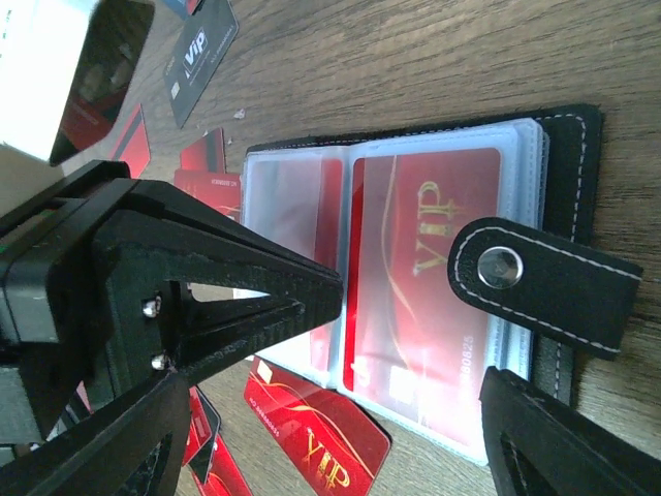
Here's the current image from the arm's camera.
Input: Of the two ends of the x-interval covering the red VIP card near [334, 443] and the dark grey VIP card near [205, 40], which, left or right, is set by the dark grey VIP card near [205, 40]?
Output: Left
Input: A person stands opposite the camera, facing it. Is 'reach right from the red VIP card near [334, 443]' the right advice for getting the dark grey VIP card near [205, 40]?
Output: Yes
